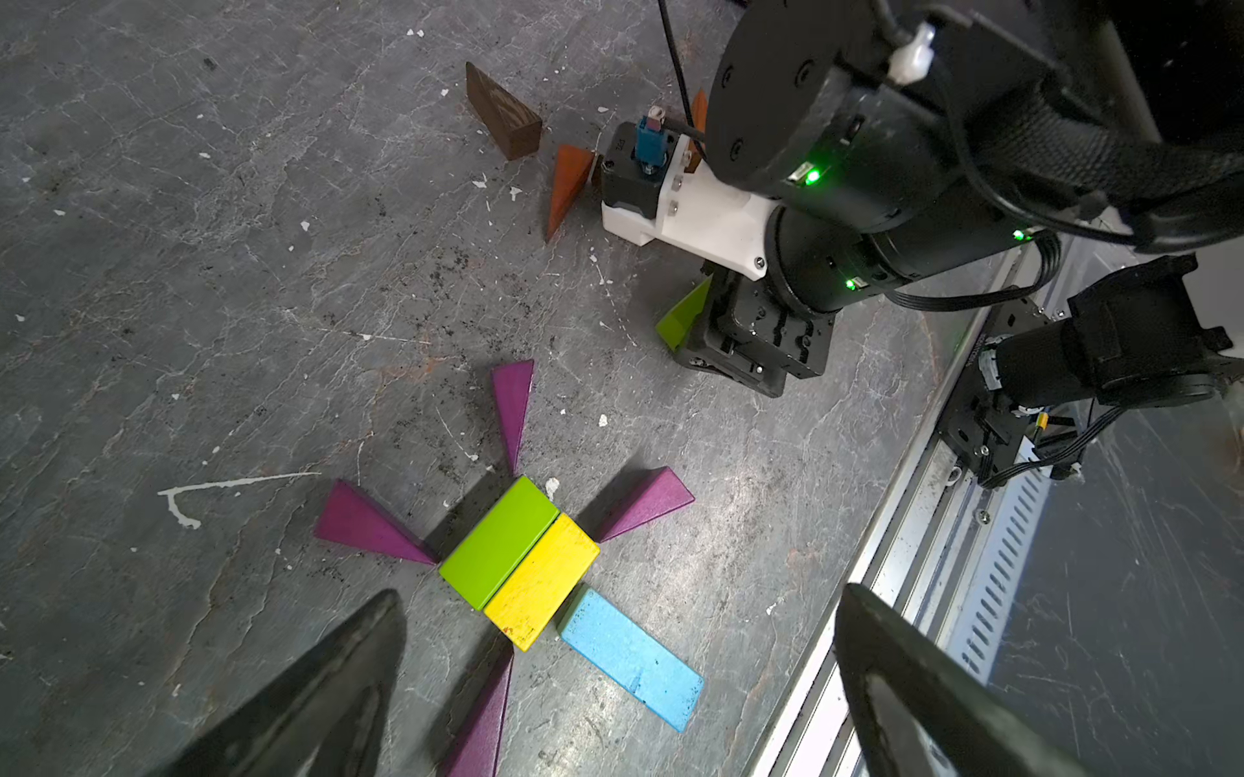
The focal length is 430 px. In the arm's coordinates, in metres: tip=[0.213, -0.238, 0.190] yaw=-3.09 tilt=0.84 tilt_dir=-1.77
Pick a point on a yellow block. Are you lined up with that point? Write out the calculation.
Yellow block: pixel (542, 581)
Going straight down, the gripper lands at: (546, 569)
Error right in the image ≈ -0.002 m
Error up in the image ≈ -0.005 m
Image right, in the arm's axes = (cos(yaw), sin(yaw)) = (cos(-3.09), sin(-3.09)) = (-0.999, -0.052)
Image up, in the arm's axes = (-sin(yaw), cos(yaw)) = (0.052, -0.999)
Move = error right · image right + error up · image up = -0.002 · (-0.999, -0.052) + (-0.005) · (0.052, -0.999) = (0.002, 0.005) m
Target = tip + move = (0.213, -0.238) + (0.002, 0.005) = (0.215, -0.233) m
Length of the move = √(0.002² + 0.005²) = 0.005 m
Lined up (within 0.02 m)? 0.005 < 0.02, so yes
